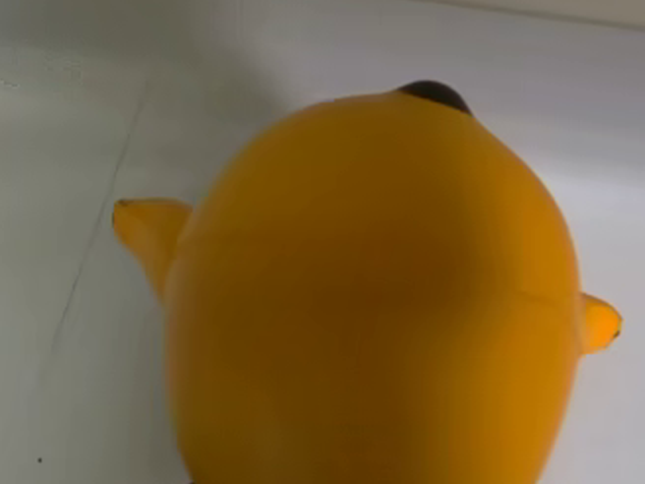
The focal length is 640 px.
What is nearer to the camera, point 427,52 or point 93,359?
point 93,359

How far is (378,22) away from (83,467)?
16.7 centimetres

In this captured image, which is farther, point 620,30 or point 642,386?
point 620,30

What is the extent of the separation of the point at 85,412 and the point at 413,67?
147 mm

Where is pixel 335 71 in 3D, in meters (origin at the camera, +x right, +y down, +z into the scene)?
(0.004, -0.058, 0.214)

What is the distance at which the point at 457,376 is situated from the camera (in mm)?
69

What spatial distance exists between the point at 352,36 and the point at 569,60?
73mm

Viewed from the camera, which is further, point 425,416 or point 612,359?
point 612,359

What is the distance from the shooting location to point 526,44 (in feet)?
0.70

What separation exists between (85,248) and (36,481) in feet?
0.21

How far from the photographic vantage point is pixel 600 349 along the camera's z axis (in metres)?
0.17

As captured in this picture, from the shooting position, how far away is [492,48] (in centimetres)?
21.4

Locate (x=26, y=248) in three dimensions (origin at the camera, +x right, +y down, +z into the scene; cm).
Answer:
(-9.1, 0.2, 19.5)

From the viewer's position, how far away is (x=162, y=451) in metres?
0.17

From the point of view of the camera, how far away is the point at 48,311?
0.19 m

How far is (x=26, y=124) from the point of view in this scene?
0.694 feet

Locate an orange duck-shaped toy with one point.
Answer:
[374, 345]

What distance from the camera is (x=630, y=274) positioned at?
18.4cm
